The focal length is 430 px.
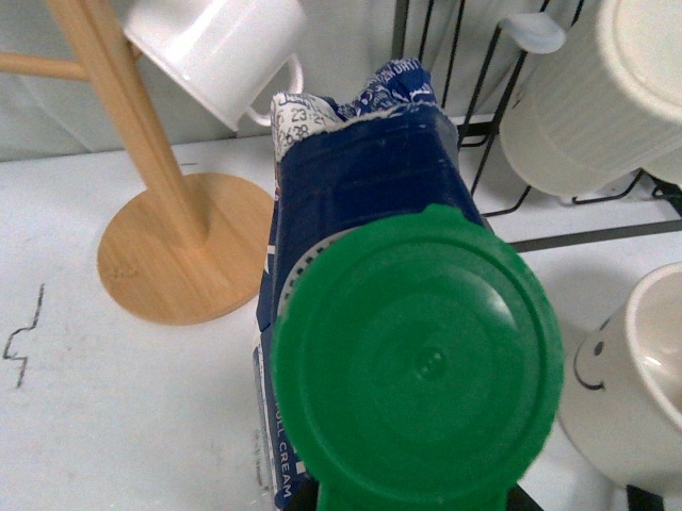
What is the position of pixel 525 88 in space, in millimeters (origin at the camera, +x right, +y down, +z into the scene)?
(98, -92, 223)

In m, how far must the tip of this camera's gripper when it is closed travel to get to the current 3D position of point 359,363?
0.044

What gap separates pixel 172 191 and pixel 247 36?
97mm

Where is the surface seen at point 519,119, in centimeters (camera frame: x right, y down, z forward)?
(9.8, -7.8, 23.3)

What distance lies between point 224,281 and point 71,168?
0.192 meters

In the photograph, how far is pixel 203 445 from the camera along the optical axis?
0.230m

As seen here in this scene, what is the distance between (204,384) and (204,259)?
0.083 meters

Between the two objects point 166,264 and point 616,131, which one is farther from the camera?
point 166,264

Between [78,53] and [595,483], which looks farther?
[595,483]

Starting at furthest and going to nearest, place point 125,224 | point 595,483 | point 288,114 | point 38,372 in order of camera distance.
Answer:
point 125,224 → point 38,372 → point 595,483 → point 288,114

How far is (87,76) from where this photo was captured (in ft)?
0.598

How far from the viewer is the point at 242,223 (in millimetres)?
303

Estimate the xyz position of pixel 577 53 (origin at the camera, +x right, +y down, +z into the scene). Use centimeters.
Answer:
(10.0, -8.9, 17.9)

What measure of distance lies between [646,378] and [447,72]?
23.5 cm

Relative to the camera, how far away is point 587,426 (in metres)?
0.210

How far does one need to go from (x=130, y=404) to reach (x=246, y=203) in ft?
0.499

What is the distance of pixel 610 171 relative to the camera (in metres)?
0.221

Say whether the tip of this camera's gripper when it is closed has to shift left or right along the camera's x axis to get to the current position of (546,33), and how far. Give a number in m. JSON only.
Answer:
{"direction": "right", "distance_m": 0.071}

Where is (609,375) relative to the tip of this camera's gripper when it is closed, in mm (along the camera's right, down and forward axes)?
(110, 29, 85)

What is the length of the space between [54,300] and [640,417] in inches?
13.16

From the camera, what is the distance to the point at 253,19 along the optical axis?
18.9 cm

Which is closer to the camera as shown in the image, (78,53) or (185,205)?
(78,53)

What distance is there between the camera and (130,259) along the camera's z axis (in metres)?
0.284

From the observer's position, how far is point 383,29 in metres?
0.292

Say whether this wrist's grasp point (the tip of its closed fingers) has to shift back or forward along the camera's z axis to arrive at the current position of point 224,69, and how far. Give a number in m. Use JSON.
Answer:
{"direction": "forward", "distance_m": 0.092}

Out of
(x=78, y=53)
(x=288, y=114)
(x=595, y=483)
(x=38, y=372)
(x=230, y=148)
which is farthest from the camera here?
(x=230, y=148)

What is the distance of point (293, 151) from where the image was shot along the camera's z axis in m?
0.084
